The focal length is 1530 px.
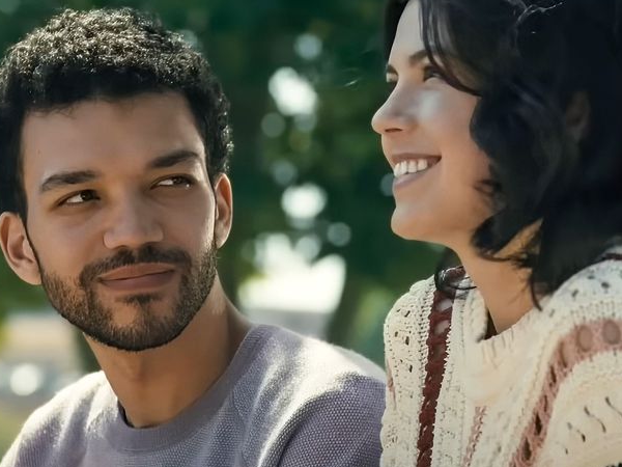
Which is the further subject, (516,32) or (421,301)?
(421,301)

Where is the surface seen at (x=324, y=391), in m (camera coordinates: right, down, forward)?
(0.03, 0.30, 2.85)

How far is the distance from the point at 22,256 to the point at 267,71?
13.2 feet

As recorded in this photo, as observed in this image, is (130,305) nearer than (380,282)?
Yes

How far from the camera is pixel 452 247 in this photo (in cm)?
244

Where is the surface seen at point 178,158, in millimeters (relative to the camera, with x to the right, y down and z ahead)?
(-258, -147, 2996)

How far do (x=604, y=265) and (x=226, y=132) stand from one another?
126 cm

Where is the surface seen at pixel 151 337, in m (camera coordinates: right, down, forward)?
(-0.31, 0.20, 2.98)

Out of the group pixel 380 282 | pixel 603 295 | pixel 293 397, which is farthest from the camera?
pixel 380 282

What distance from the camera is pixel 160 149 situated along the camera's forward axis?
2.98m

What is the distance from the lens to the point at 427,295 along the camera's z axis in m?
2.89

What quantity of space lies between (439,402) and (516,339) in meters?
0.33

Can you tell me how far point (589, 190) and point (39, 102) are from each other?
4.24 ft

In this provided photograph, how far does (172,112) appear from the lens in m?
3.06

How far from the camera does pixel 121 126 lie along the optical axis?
2.99m

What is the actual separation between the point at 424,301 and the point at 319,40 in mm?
4389

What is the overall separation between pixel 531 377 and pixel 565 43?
19.5 inches

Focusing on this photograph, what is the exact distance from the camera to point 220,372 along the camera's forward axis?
3.09 meters

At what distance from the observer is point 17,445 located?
3.37 m

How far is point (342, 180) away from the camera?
26.5 ft

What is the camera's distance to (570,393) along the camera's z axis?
215 centimetres

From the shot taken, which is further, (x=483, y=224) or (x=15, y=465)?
(x=15, y=465)

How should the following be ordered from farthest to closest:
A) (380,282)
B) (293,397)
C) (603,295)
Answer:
(380,282), (293,397), (603,295)
